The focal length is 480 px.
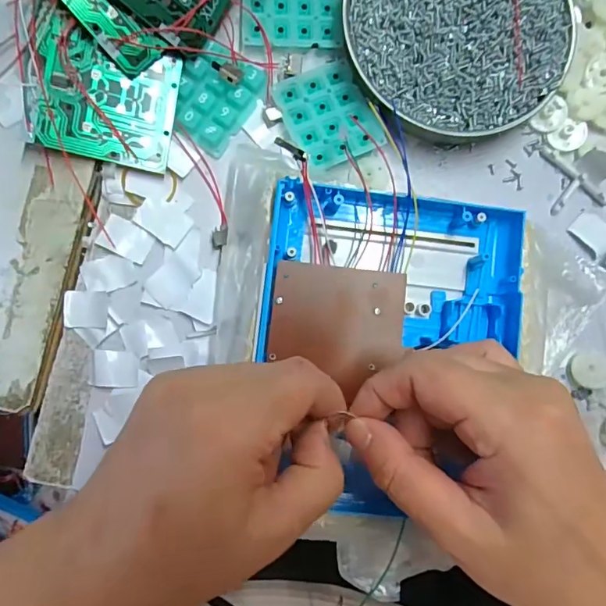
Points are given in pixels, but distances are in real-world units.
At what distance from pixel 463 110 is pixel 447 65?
0.03m

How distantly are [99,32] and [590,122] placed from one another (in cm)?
29.5

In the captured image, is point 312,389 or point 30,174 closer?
point 312,389

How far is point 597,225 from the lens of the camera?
0.30 m

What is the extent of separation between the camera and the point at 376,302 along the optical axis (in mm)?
246

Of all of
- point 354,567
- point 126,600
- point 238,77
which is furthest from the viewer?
point 238,77

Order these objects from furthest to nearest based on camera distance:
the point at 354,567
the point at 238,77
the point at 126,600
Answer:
the point at 238,77 → the point at 354,567 → the point at 126,600

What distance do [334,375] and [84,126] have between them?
188 mm

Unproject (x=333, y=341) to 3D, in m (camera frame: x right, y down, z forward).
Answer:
(0.015, 0.020, 0.243)

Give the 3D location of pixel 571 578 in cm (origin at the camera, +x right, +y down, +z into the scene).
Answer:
(9.0, 9.3, 16.0)

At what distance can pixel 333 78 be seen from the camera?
0.28 metres

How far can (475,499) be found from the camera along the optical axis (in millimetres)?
172

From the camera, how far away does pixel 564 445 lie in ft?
0.53

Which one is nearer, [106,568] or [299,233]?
[106,568]

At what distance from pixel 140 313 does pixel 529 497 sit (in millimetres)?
212

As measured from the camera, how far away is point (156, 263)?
0.28 m

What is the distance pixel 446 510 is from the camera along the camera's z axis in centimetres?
17.1

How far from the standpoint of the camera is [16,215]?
261mm

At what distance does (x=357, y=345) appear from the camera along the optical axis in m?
0.24

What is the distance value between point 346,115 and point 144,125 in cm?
11.7

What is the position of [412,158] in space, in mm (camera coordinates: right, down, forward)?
(68, -89, 294)

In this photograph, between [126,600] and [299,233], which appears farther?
[299,233]

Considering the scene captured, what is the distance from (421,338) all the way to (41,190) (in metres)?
0.22
